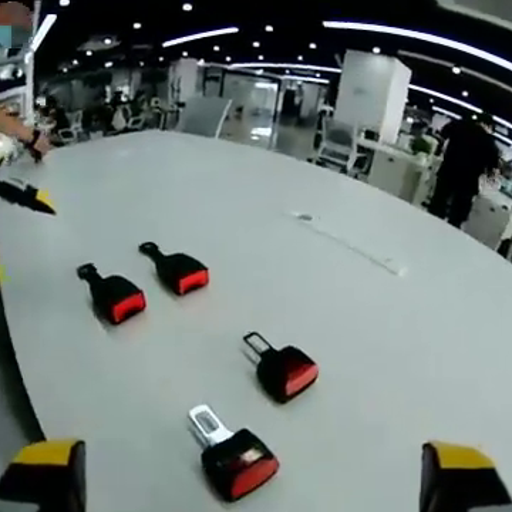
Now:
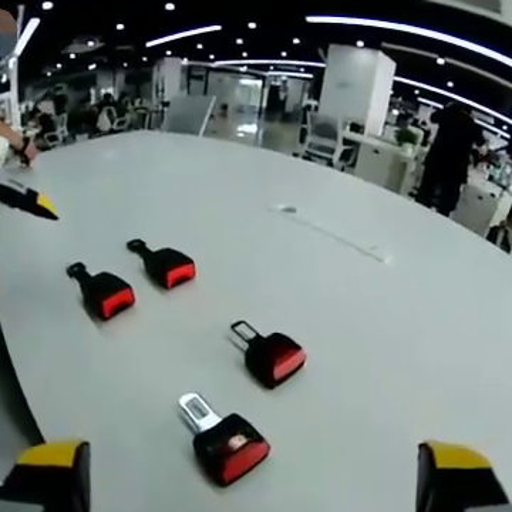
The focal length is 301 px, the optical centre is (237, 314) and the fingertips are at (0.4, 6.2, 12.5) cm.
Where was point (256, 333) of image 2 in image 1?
[269, 346]
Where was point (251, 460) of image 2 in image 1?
[259, 476]
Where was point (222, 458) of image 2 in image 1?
[231, 474]
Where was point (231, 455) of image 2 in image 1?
[239, 471]
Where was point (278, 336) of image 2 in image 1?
[291, 349]
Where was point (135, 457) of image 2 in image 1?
[142, 468]
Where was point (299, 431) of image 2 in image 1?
[309, 447]
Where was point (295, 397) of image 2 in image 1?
[306, 412]
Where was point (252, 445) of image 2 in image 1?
[261, 462]
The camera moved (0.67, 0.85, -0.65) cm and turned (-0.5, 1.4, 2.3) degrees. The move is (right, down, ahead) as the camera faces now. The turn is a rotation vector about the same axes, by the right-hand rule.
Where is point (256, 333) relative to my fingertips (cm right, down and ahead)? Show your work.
Match in image 1: (269, 346)
Lens distortion: small
With the camera's turn undone = (269, 346) rotated by (0.5, -1.4, -2.3) degrees = (263, 342)
Disparity in y = 342 - 333 = 9 px, too small to triangulate
Depth by eye ≈ 33.7 cm
Right of the camera = (x - centre x) * depth / focal length = (256 - 237) * 33.7 / 301 = 2.1 cm
Down from the camera = (y - centre y) * depth / focal length = (333 - 314) * 33.7 / 301 = 2.1 cm
Offset = (right, down, depth) - fingertips = (2.1, 2.1, 33.7) - (0.4, 6.2, 12.5) = (1.7, -4.1, 21.2) cm
Between the fingers? no
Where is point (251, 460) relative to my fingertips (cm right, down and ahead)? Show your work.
Match in image 1: (259, 476)
Lens distortion: too large to triangulate
Depth by eye ≈ 21.8 cm
Right of the camera ≈ 1.0 cm
Down from the camera ≈ 11.5 cm
Offset = (right, down, depth) - fingertips = (1.0, 11.5, 21.8) - (0.4, 6.2, 12.5) = (0.6, 5.3, 9.3) cm
Between the fingers? no
